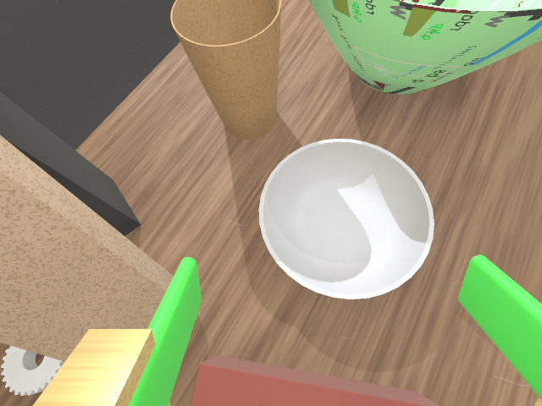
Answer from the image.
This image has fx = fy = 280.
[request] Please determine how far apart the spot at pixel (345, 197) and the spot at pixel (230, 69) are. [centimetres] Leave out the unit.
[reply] 12.5
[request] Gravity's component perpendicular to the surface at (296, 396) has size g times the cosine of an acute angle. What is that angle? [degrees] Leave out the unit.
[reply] 0
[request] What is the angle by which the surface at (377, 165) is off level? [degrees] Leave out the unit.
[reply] 51
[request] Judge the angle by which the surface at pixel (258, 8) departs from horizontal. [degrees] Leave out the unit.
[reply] 85
